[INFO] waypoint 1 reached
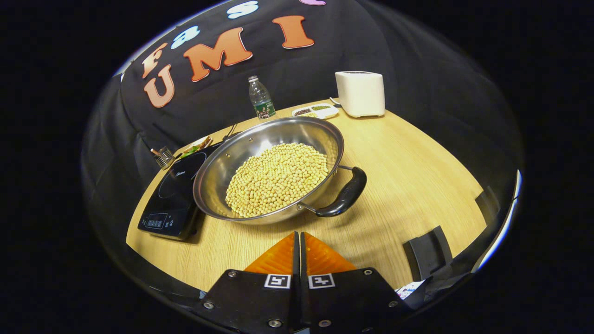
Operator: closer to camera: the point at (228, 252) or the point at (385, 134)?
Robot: point at (228, 252)
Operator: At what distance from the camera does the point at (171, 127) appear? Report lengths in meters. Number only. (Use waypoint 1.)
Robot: 0.689
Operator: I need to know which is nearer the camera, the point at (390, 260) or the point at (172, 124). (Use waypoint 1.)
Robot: point at (390, 260)
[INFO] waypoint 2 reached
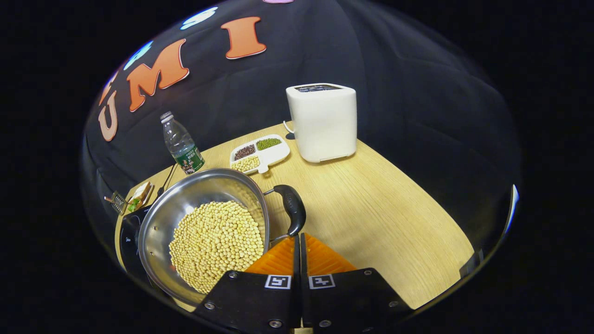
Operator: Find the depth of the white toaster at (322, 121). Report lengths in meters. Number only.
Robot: 0.240
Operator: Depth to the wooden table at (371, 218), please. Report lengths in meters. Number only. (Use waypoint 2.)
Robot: 0.183
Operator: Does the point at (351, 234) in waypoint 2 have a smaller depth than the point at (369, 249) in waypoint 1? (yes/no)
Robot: no
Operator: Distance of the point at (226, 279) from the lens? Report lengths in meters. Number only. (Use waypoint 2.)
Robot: 0.061
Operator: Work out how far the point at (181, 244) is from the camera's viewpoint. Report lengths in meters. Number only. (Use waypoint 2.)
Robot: 0.198
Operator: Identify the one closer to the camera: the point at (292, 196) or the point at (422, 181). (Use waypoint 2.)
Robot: point at (292, 196)
